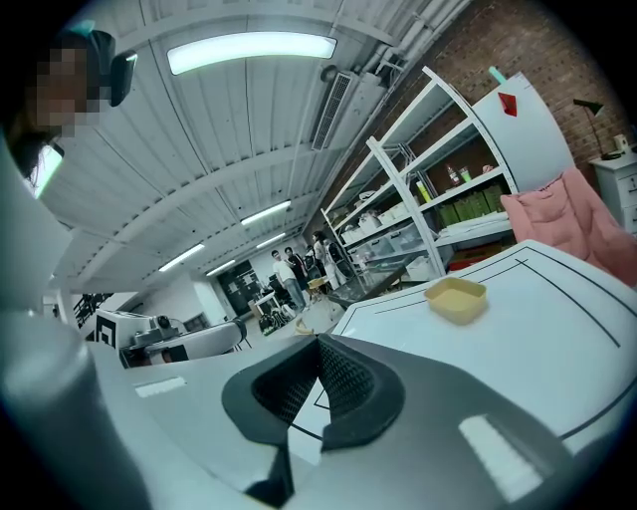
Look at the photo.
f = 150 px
1. Can you tell how far the shallow yellow container at [456, 299] is from the camera, in feet?
It's roughly 1 foot from the lens.
2. Say which is nearer to the lens: pixel [367, 338] or pixel [222, 241].
I'd say pixel [367, 338].
3. Can you tell me whether pixel [419, 262] or pixel [415, 211] is closer to the camera?
It looks like pixel [415, 211] is nearer.
4. How far away does pixel [390, 278] sit from the point where this was shot, in feet?
Close to 4 feet.
5. What's the camera's distance to pixel [319, 244], in feet?
It's roughly 11 feet from the lens.
6. What's the camera depth reading for pixel [385, 249], in feet?
That's 7 feet.
